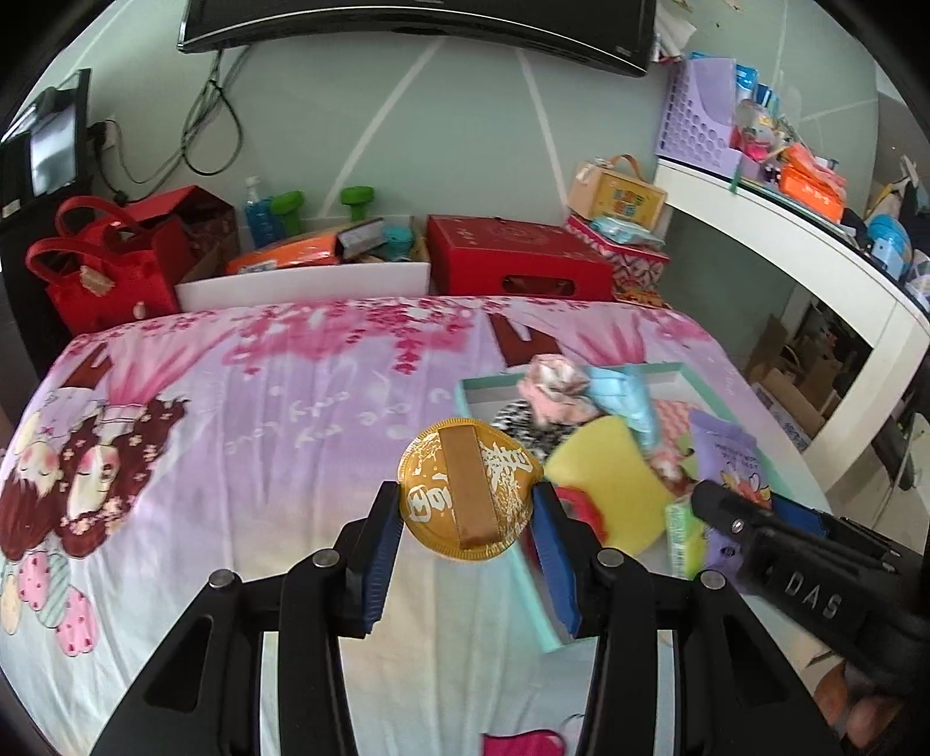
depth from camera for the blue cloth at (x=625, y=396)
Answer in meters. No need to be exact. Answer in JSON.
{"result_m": 0.24}
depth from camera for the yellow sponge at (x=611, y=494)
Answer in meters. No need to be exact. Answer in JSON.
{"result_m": 0.22}
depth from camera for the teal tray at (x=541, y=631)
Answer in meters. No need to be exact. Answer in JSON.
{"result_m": 0.18}
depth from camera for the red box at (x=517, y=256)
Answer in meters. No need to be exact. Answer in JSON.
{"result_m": 0.58}
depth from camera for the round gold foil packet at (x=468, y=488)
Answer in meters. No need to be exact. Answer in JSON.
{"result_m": 0.11}
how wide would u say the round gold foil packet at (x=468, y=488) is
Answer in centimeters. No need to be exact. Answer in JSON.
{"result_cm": 5}
